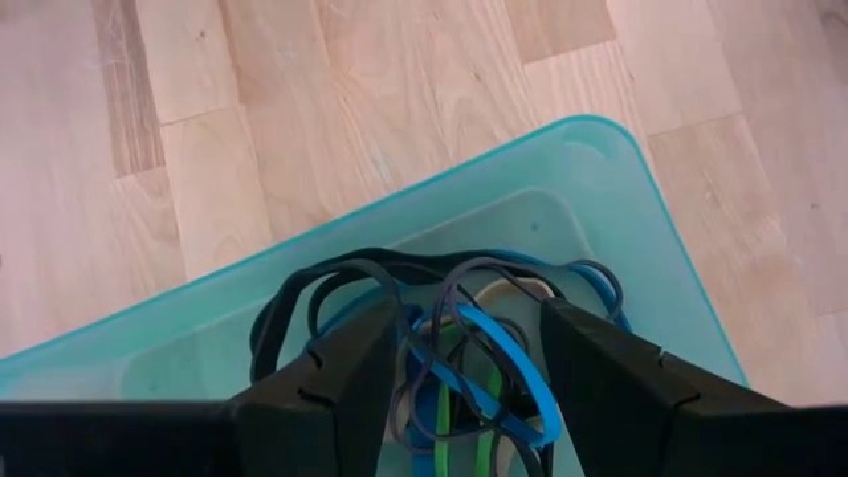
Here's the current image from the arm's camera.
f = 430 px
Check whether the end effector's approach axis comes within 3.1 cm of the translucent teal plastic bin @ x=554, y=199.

No.

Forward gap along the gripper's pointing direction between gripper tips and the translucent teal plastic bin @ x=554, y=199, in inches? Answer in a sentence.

Measured along the approach axis, the fingertips are short of the translucent teal plastic bin @ x=554, y=199 by 4.1 in.

